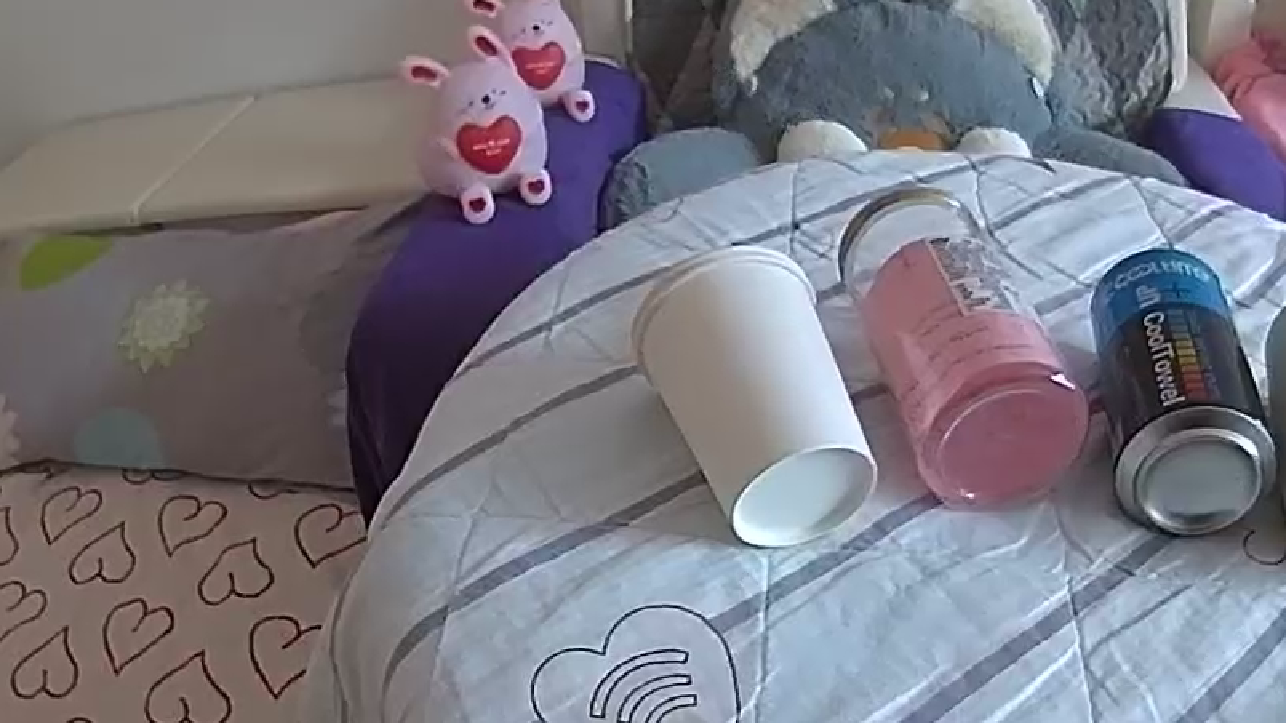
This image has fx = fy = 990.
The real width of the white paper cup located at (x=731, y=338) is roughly 58 mm.
